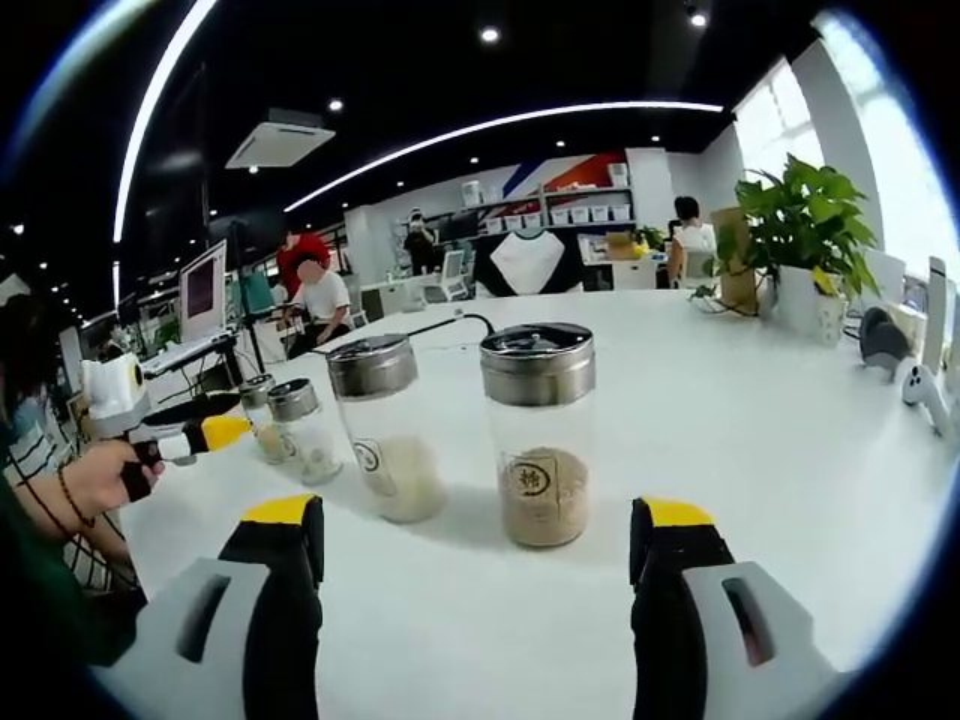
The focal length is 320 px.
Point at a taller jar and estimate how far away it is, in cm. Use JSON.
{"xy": [539, 432], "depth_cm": 13.2}
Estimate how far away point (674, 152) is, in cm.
348.5
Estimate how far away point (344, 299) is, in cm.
223.6
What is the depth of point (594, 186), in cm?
420.5
